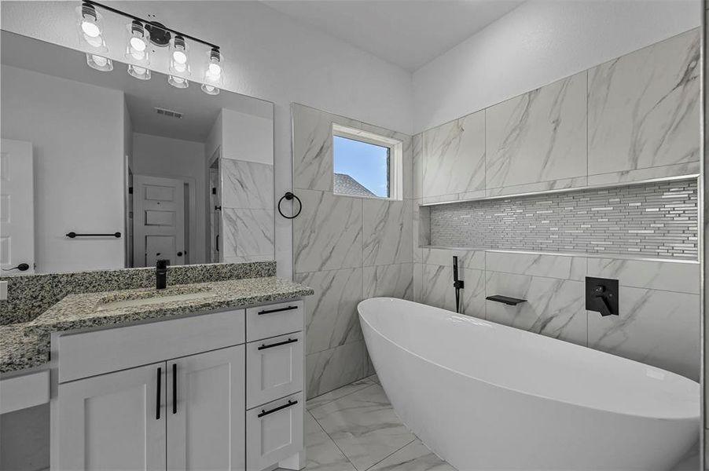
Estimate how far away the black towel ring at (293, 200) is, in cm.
216.8
